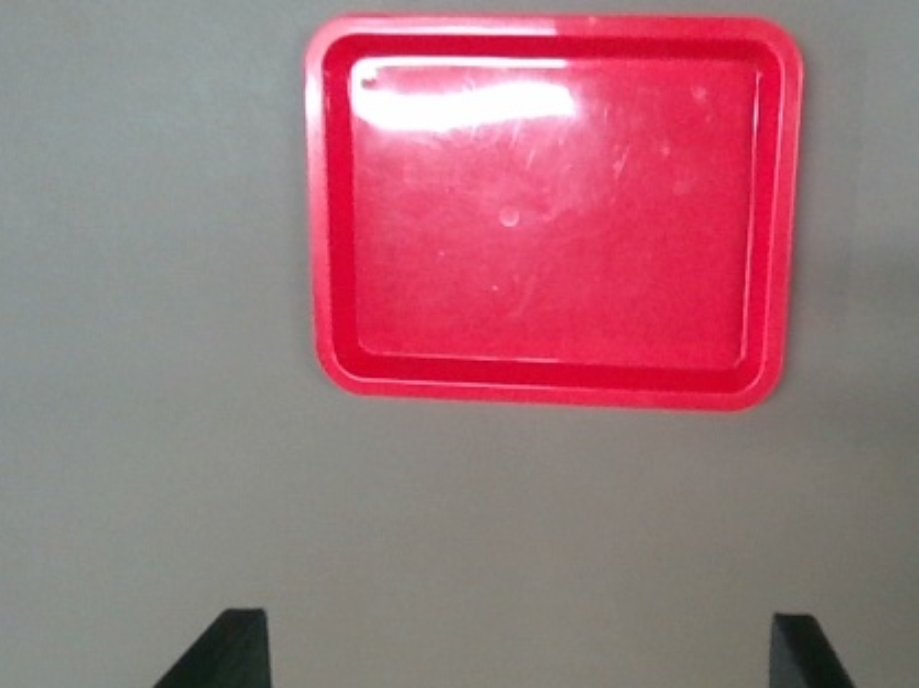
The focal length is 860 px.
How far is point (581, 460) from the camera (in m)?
0.647
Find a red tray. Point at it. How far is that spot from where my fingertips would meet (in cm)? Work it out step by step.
Where the fingertips would meet: at (520, 665), depth ≈ 16.4 cm
Red tray: at (550, 201), depth ≈ 60.7 cm
Forward = object depth − fingertip depth = 60.7 − 16.4 = 44.3 cm
Right of the fingertips ≈ -0.6 cm
Down from the fingertips ≈ -16.4 cm
Straight-line distance = √(forward² + right² + down²) = √(44.3² + (-0.6)² + (-16.4)²) = 47.2 cm
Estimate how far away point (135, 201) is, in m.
0.629
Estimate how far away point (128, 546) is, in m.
0.690
